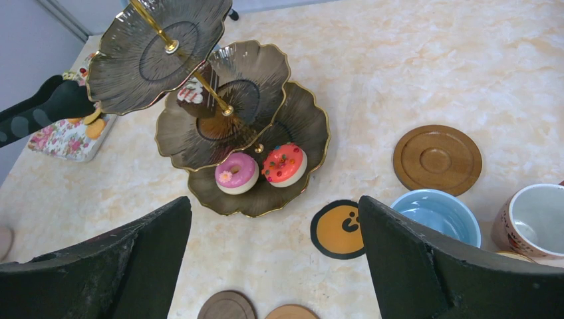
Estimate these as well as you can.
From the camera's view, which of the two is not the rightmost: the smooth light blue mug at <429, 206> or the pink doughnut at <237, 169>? The pink doughnut.
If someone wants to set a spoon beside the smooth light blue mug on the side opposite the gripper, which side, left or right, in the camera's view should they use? Right.
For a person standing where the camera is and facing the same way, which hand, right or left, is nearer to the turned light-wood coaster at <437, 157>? Right.
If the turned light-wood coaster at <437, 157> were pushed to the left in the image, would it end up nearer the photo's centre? Yes.
